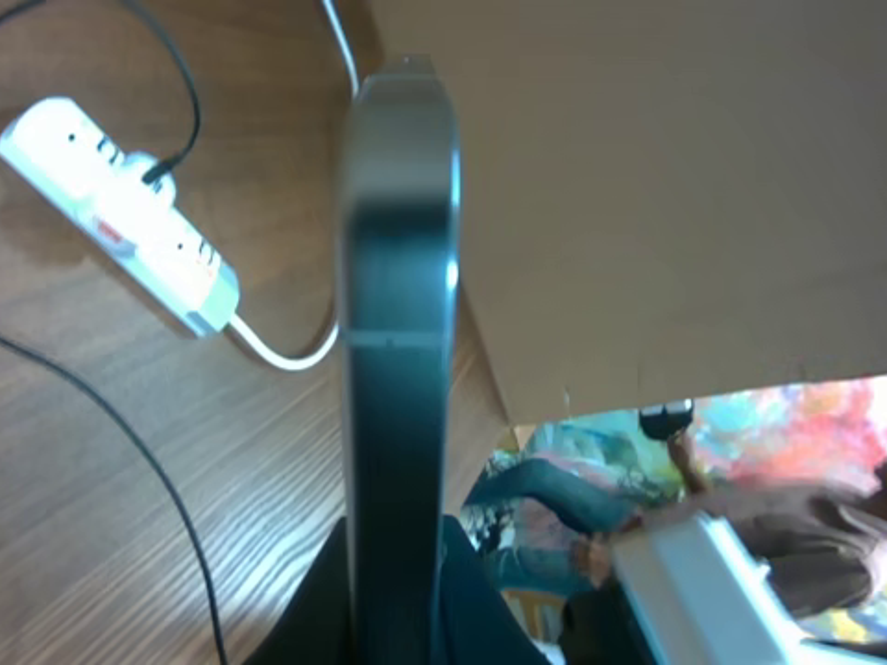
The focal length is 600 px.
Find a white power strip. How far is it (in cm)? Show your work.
Pixel: (54, 146)
Endpoints: (27, 111), (237, 303)
Span in the image = sqrt((237 - 27)**2 + (303 - 111)**2) = 285 px
True span ~ 20.4 cm
Depth = focal length * true span / span in the image = 600 * 20.4 / 285 = 42.9 cm
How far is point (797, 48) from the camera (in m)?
0.660
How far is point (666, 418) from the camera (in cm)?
138.2
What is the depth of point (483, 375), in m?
0.967
